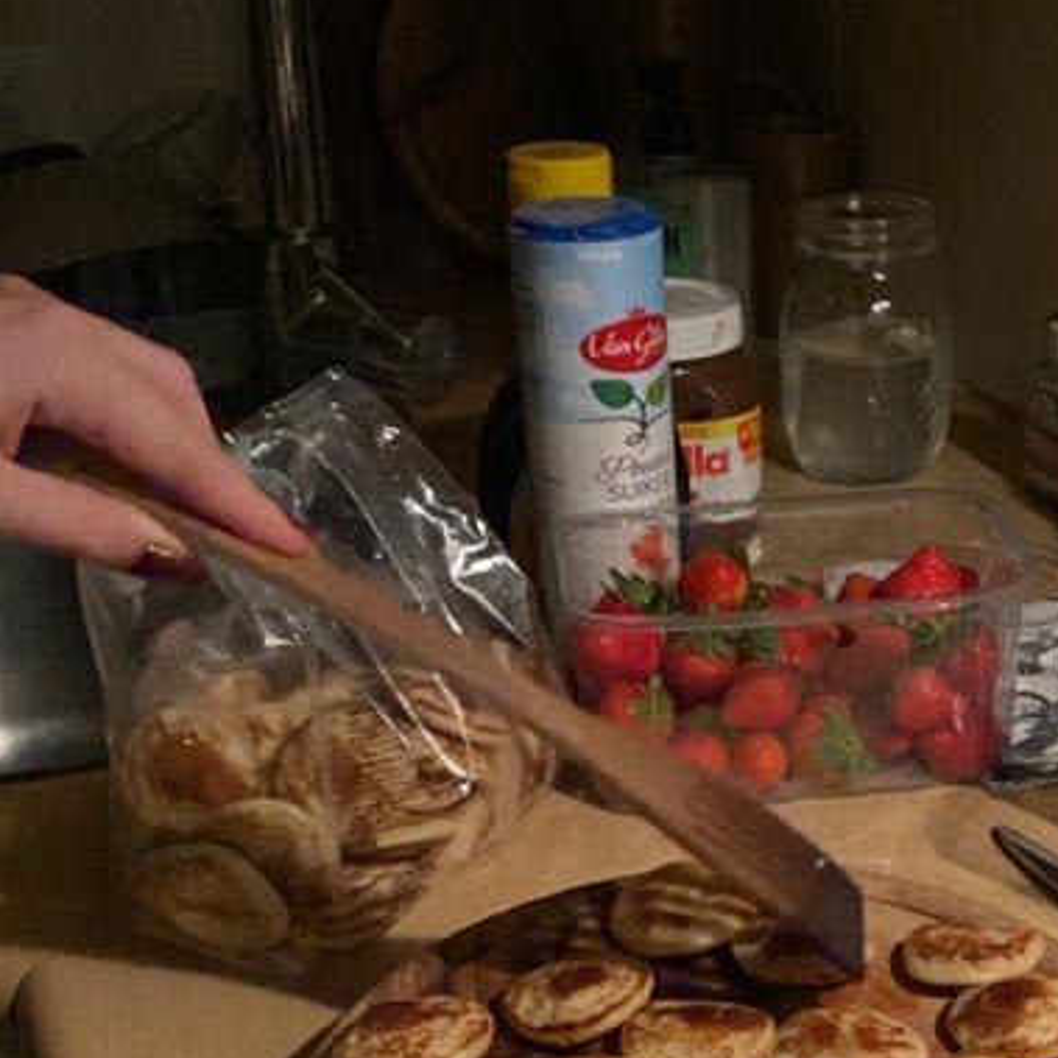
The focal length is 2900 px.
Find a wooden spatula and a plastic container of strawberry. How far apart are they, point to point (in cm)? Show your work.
Wooden spatula: at (570, 729), depth: about 86.5 cm
Plastic container of strawberry: at (810, 637), depth: about 102.5 cm
Offset in the image plane: about 7.9 cm
Depth offset = 102.5 - 86.5 = 16.0 cm
Distance = sqrt(offset in the image plane^2 + depth offset^2) = sqrt(7.9^2 + 16.0^2) = 17.8 cm
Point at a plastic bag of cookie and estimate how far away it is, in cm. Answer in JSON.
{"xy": [308, 707], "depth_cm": 95.1}
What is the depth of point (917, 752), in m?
1.051
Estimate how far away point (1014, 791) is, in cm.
104.5
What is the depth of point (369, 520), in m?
1.052
